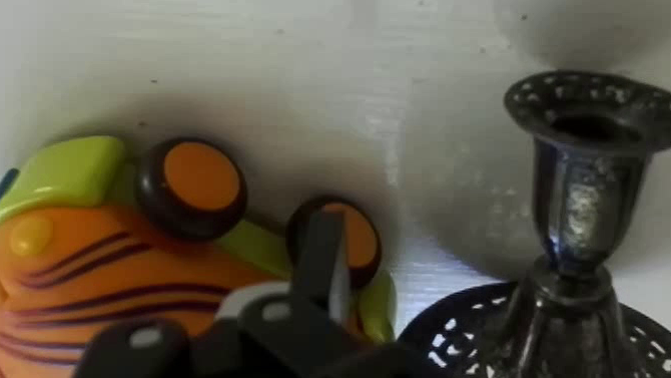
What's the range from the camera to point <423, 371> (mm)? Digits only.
95
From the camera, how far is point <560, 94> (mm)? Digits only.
169
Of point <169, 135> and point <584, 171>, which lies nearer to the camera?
point <584, 171>
